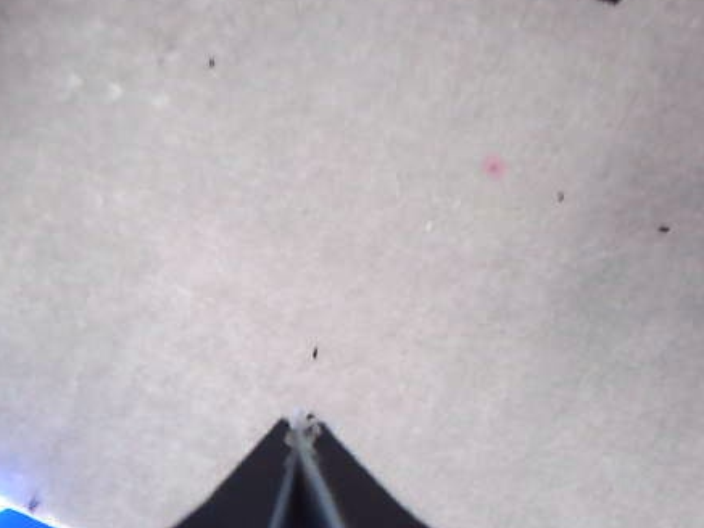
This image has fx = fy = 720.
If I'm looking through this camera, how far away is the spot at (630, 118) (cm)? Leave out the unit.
38.7
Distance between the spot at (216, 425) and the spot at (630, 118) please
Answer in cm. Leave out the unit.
26.4
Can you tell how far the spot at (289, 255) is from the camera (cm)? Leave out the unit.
37.7
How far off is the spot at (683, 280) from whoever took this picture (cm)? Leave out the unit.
37.6
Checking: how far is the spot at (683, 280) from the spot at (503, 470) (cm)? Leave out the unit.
13.1
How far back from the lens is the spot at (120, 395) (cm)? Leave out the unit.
36.8
